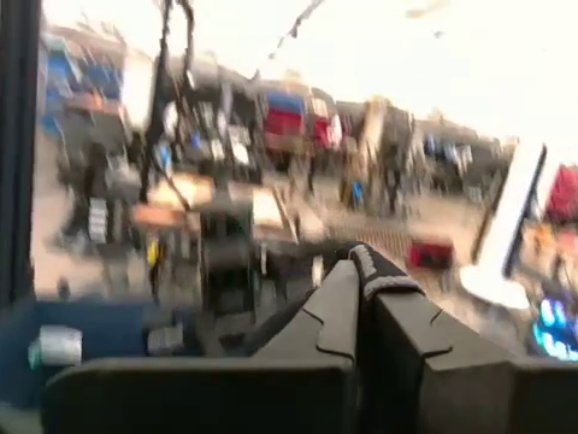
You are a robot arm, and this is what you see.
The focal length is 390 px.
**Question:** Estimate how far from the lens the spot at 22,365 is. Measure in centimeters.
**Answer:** Somewhere near 50.0 cm.

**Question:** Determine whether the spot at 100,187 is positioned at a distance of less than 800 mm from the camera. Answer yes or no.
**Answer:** No

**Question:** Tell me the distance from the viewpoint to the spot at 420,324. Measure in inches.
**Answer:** About 2.7 in from the camera.

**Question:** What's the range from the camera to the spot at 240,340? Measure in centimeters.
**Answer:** Close to 38.4 cm.

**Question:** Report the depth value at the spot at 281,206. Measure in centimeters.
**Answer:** About 253.8 cm from the camera.

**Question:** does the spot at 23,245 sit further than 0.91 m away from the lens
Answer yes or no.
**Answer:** No

